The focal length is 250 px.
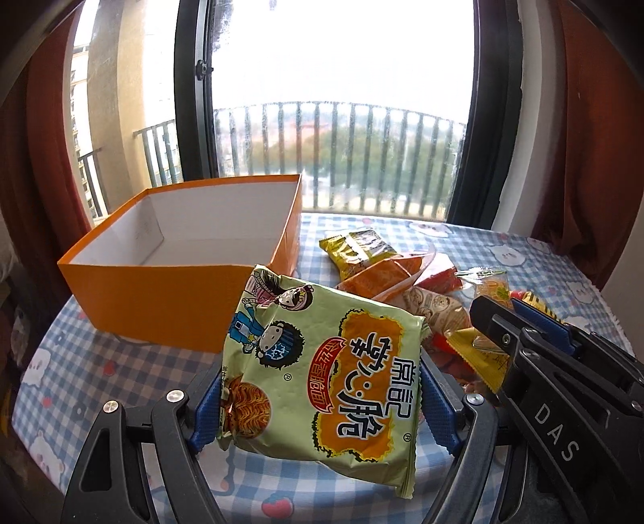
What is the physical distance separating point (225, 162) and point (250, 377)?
2.326 feet

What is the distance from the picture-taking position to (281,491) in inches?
5.50

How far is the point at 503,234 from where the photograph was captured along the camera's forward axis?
0.484 meters

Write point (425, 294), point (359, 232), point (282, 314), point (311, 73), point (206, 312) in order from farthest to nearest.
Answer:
point (311, 73) > point (359, 232) > point (425, 294) > point (206, 312) > point (282, 314)

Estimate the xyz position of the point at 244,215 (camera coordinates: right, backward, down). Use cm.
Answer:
(-13.3, -38.4, -10.9)

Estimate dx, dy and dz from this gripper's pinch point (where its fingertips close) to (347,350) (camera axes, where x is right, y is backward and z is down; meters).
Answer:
(0.009, 0.030, -0.006)

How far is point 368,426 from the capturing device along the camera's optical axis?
0.083 m

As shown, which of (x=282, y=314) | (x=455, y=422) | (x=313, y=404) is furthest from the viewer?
(x=282, y=314)

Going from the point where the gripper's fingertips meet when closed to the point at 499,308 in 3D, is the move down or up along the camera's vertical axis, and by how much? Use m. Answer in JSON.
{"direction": "up", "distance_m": 0.020}

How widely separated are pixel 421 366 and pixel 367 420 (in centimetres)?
3.3

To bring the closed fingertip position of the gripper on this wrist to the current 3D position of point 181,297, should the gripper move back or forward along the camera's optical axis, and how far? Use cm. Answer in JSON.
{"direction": "forward", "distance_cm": 5.3}

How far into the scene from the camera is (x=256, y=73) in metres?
0.459

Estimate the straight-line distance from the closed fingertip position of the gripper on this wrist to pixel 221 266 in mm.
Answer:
93

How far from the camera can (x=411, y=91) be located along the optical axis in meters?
0.482

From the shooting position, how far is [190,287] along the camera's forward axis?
17.6 centimetres

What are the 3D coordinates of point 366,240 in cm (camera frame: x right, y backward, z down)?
(6.1, -35.6, -6.0)

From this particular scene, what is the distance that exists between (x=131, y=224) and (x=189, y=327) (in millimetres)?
256

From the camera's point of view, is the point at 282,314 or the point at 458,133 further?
the point at 458,133

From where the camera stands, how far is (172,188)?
348mm

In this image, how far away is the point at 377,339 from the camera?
0.104m

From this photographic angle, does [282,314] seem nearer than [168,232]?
Yes

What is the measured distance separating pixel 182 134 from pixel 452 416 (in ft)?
2.406

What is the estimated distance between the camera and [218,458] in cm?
15.5

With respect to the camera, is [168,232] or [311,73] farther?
[311,73]

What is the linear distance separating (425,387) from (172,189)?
449 millimetres

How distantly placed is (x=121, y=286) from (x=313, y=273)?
0.249m

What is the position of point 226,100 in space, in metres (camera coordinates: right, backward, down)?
(-0.269, -0.502, -0.491)
